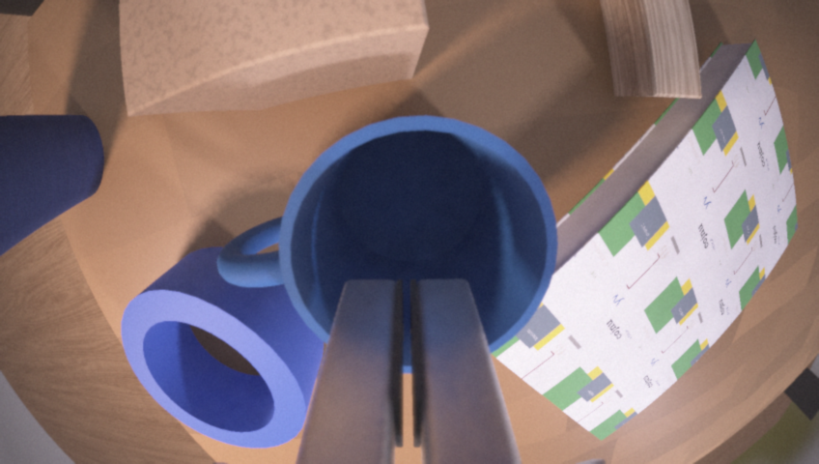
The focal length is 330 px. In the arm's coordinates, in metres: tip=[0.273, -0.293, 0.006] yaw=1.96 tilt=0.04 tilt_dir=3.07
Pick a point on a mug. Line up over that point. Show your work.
Mug: pixel (409, 225)
Spot straight below the gripper: (403, 225)
Gap right in the picture ≈ 0.002 m
Gap up in the picture ≈ 0.000 m
Picture right, in the arm's axes = (cos(yaw), sin(yaw)) = (cos(1.96), sin(1.96)) = (-0.379, 0.925)
Picture up, in the arm's axes = (-sin(yaw), cos(yaw)) = (-0.925, -0.379)
Move = gap right · picture right + gap up · picture up = 0.002 · (-0.379, 0.925) + 0.000 · (-0.925, -0.379) = (-0.001, 0.002) m
Target = tip + move = (0.273, -0.293) + (-0.001, 0.002) = (0.272, -0.291) m
Distance to move = √((-0.001)² + 0.002²) = 0.002 m
Lined up before the move (within 0.02 m)? 0.002 < 0.02, so yes
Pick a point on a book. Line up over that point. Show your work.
Book: pixel (663, 249)
Spot straight below the gripper: (403, 225)
Gap right in the picture ≈ 0.129 m
Gap up in the picture ≈ -0.005 m
Picture right, in the arm's axes = (cos(yaw), sin(yaw)) = (cos(1.96), sin(1.96)) = (-0.379, 0.925)
Picture up, in the arm's axes = (-sin(yaw), cos(yaw)) = (-0.925, -0.379)
Move = gap right · picture right + gap up · picture up = 0.129 · (-0.379, 0.925) + (-0.005) · (-0.925, -0.379) = (-0.044, 0.121) m
Target = tip + move = (0.273, -0.293) + (-0.044, 0.121) = (0.229, -0.172) m
Distance to move = √((-0.044)² + 0.121²) = 0.129 m
Lined up before the move (within 0.02 m)? 0.129 ≥ 0.02, so no
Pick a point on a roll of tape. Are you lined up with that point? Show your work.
Roll of tape: pixel (206, 379)
Spot straight below the gripper: (403, 225)
Gap right in the picture ≈ -0.124 m
Gap up in the picture ≈ -0.093 m
Picture right, in the arm's axes = (cos(yaw), sin(yaw)) = (cos(1.96), sin(1.96)) = (-0.379, 0.925)
Picture up, in the arm's axes = (-sin(yaw), cos(yaw)) = (-0.925, -0.379)
Move = gap right · picture right + gap up · picture up = -0.124 · (-0.379, 0.925) + (-0.093) · (-0.925, -0.379) = (0.133, -0.079) m
Target = tip + move = (0.273, -0.293) + (0.133, -0.079) = (0.406, -0.372) m
Distance to move = √(0.133² + (-0.079)²) = 0.155 m
Lined up (within 0.02 m)? 0.155 ≥ 0.02, so no
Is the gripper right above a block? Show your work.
Block: pixel (652, 48)
Spot straight below the gripper: (403, 225)
Gap right in the picture ≈ 0.103 m
Gap up in the picture ≈ 0.087 m
Picture right, in the arm's axes = (cos(yaw), sin(yaw)) = (cos(1.96), sin(1.96)) = (-0.379, 0.925)
Picture up, in the arm's axes = (-sin(yaw), cos(yaw)) = (-0.925, -0.379)
Move = gap right · picture right + gap up · picture up = 0.103 · (-0.379, 0.925) + 0.087 · (-0.925, -0.379) = (-0.120, 0.062) m
Target = tip + move = (0.273, -0.293) + (-0.120, 0.062) = (0.153, -0.231) m
Distance to move = √((-0.120)² + 0.062²) = 0.135 m
Lined up (within 0.02 m)? 0.135 ≥ 0.02, so no
